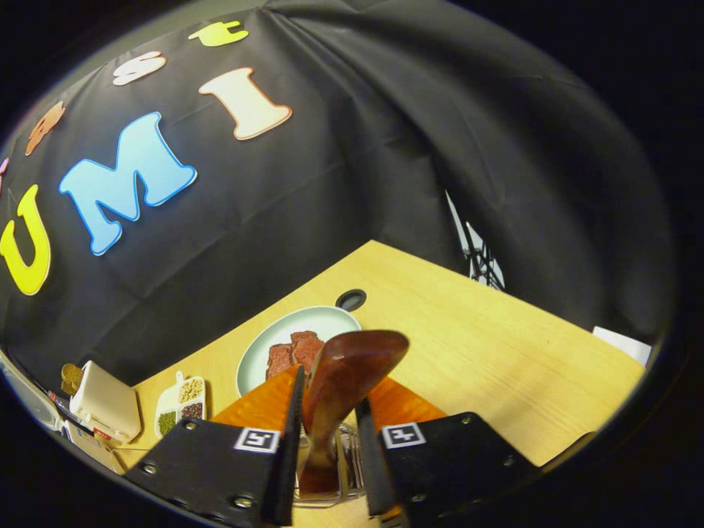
**Question:** Roughly how far is the spot at <440, 424> from the spot at <303, 183> in the actual scene? Tell me briefly.
**Answer:** They're about 0.570 m apart.

**Question:** How far from the camera would you say the spot at <440, 424> is? Tell me briefly.
**Answer:** I'd say 0.064 m.

**Question:** checking depth order, the spot at <196, 405> or the spot at <273, 269> nearer the camera? Tell me briefly.
**Answer:** It's the spot at <196, 405>.

**Question:** From this vantage point, how far off is the spot at <359, 133>? Tell me briefly.
**Answer:** It's roughly 0.534 m from the lens.

**Question:** What's the camera's distance to the spot at <168, 316>? Tell me briefly.
**Answer:** It's roughly 0.451 m from the lens.

